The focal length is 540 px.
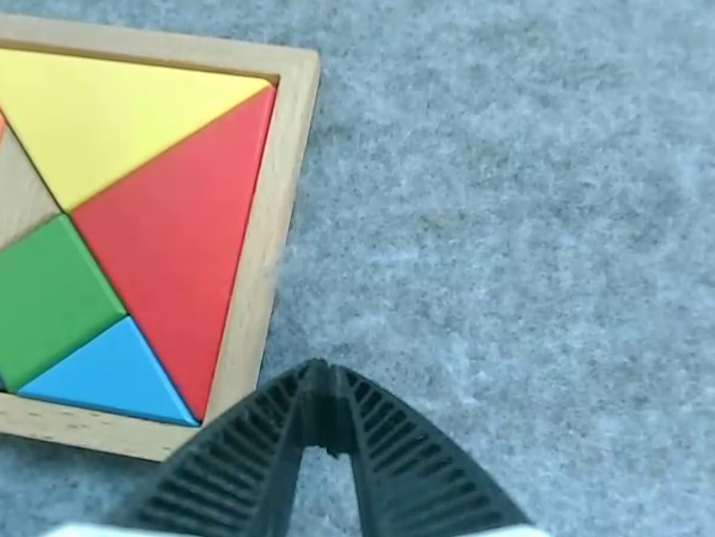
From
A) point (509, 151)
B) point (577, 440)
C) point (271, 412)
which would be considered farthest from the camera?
point (509, 151)

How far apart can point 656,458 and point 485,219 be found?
0.074 metres

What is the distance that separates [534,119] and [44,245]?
141mm

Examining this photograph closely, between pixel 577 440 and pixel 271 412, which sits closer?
pixel 271 412

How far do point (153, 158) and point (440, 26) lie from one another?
9.5 centimetres

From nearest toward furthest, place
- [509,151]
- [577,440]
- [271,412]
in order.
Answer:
1. [271,412]
2. [577,440]
3. [509,151]

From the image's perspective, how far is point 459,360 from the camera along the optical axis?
0.467 ft

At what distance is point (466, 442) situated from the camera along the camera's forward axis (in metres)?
0.138

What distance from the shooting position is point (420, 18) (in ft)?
0.557

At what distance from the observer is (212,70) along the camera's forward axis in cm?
15.9

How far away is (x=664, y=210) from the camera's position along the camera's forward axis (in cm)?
15.1

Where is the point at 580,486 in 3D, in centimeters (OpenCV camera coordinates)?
(5.5, 5.4, 13.3)

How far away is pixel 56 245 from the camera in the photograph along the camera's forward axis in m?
0.144

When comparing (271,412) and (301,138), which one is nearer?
(271,412)

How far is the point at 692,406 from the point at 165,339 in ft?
0.444

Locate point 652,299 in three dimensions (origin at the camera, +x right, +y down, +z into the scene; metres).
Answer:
(0.079, 0.008, 0.145)

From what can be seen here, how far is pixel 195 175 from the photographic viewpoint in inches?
5.87

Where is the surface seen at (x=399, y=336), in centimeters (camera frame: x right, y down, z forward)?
(1.1, 1.8, 14.4)

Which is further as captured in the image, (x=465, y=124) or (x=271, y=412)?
(x=465, y=124)

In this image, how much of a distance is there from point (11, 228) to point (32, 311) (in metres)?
0.025

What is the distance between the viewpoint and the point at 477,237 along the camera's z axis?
151 mm

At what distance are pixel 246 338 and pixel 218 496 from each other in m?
0.061

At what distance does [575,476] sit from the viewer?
0.134 m
